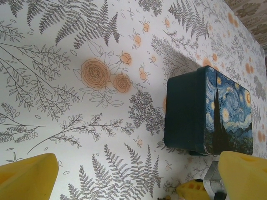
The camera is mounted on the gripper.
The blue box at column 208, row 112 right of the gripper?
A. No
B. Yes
B. Yes
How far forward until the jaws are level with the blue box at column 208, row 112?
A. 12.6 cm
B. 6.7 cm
A. 12.6 cm
